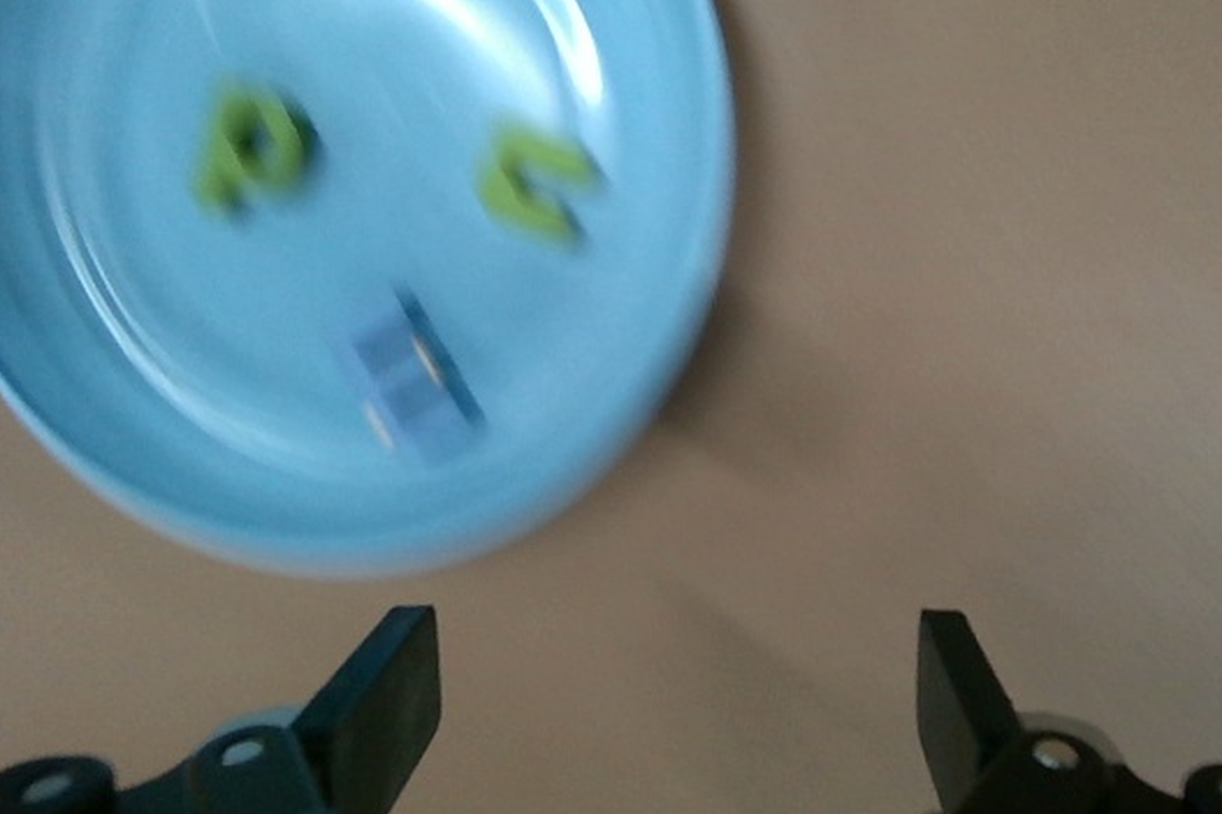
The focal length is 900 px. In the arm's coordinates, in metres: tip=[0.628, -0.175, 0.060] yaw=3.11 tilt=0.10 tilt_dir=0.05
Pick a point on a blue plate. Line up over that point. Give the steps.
Blue plate: at (346, 330)
Going straight down, the gripper lands at: (718, 549)
Error right in the picture: about -0.091 m
Error up in the picture: about 0.058 m
Picture right, in the arm's axes = (cos(yaw), sin(yaw)) = (cos(3.11), sin(3.11)) = (-1.000, 0.032)
Picture up, in the arm's axes = (-sin(yaw), cos(yaw)) = (-0.032, -1.000)
Move = error right * picture right + error up * picture up = -0.091 * (-1.000, 0.032) + 0.058 * (-0.032, -1.000) = (0.089, -0.061) m
Target = tip + move = (0.628, -0.175) + (0.089, -0.061) = (0.717, -0.236) m
Distance to move = sqrt(0.089^2 + (-0.061)^2) = 0.108 m
Lined up before moving (within 0.02 m)? 0.108 >= 0.02, so no
